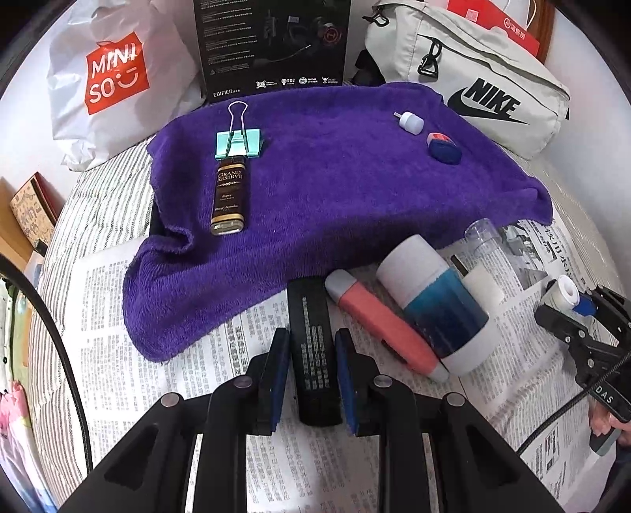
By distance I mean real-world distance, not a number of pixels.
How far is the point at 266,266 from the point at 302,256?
17 mm

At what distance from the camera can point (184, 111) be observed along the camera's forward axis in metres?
0.251

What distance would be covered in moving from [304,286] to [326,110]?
0.218m

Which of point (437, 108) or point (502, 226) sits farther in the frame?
point (437, 108)

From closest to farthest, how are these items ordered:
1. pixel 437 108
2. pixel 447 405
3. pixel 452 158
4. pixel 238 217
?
pixel 447 405, pixel 238 217, pixel 452 158, pixel 437 108

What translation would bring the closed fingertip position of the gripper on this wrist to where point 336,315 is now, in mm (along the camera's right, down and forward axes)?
(14, -11, 4)

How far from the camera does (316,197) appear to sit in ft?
0.556

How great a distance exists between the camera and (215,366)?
118 mm

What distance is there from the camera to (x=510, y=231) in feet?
0.565

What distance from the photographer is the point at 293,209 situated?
0.164 metres

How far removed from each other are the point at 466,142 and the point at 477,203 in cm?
15.9

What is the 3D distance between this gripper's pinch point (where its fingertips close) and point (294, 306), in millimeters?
21

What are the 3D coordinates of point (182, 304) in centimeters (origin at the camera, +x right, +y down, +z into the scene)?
(-6.2, 1.5, 10.5)

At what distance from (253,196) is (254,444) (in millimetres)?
161

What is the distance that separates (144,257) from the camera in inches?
4.08

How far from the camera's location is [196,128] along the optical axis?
0.193 metres

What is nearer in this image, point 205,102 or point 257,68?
point 257,68

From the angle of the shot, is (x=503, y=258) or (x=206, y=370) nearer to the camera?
(x=206, y=370)

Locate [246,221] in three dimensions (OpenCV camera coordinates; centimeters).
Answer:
(-4.5, -3.6, 15.8)

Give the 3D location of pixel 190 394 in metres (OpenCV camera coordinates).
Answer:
(-0.066, 0.066, 0.109)

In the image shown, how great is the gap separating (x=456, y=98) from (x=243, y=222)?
13.43 inches

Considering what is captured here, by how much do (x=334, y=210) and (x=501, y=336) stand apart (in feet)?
0.489

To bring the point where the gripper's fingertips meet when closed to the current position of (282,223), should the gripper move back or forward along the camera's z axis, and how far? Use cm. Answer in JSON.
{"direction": "forward", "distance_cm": 2.7}

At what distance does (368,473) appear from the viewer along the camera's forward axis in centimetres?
8.9

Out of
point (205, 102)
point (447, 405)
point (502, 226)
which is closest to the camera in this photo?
point (447, 405)

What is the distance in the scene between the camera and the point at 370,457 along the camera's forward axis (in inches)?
3.69

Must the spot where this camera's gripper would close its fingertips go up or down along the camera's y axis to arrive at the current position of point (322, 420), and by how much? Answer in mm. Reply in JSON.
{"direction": "down", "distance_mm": 36}
